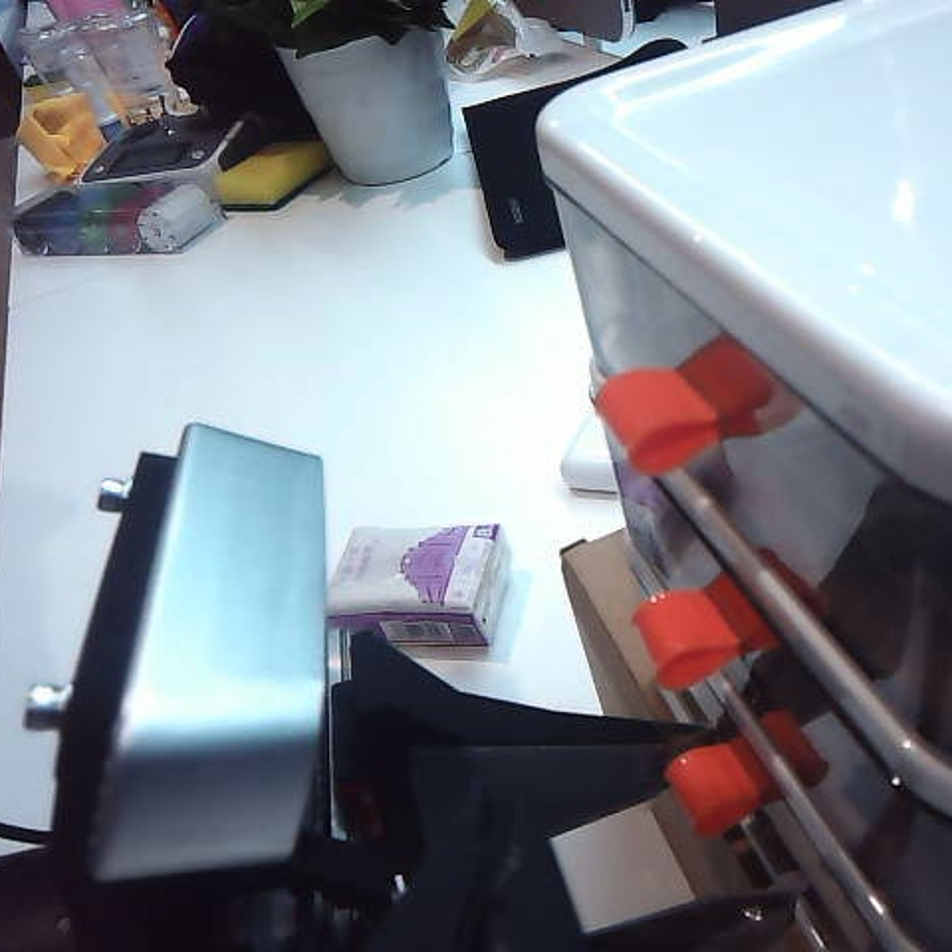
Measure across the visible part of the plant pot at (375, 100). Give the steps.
Real size ~ 12.7 cm
Edge pixels: (315, 119), (446, 99)
Size in pixels = sqrt((446 - 315)**2 + (119 - 99)**2) = 133 px
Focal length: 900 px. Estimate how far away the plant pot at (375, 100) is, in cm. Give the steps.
Depth = focal length * real size / size in pixels = 900 * 12.7 / 133 = 85.9 cm
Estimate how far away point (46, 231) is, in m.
0.89
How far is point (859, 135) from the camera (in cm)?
13.3
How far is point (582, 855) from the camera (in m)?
0.32
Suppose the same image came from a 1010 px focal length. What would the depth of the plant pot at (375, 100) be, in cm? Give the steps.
Depth = focal length * real size / size in pixels = 1010 * 12.7 / 133 = 96.4 cm
